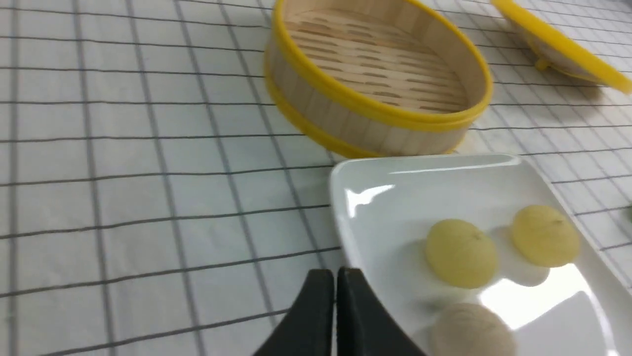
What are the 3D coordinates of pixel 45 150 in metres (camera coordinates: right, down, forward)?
(-0.196, -0.024, 0.322)

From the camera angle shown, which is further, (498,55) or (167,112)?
(498,55)

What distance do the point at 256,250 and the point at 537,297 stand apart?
0.740 ft

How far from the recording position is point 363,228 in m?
0.35

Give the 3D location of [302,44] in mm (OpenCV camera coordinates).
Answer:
(-16, -140, 449)

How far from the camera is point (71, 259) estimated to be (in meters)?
0.28

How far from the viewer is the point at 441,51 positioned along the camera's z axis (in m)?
0.49

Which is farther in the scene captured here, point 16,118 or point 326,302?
point 16,118

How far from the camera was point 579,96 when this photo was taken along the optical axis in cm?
62.9

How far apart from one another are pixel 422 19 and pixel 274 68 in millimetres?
194

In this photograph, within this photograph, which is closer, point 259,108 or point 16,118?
point 16,118

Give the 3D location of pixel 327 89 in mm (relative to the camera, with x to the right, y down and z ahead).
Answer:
(7, -78, 367)

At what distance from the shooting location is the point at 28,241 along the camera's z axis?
0.28 m

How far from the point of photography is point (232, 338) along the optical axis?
27.7cm

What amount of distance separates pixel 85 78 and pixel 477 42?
0.51 meters

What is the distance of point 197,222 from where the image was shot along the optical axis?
1.054 feet

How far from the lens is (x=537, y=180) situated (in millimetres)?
448

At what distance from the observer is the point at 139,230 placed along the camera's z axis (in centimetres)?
30.5

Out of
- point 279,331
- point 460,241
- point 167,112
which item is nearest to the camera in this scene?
point 279,331

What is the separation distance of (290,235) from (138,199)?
0.11 metres

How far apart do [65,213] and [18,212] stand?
1.08 inches

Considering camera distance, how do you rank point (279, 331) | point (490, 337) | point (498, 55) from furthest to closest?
1. point (498, 55)
2. point (490, 337)
3. point (279, 331)

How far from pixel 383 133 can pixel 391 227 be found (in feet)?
0.27
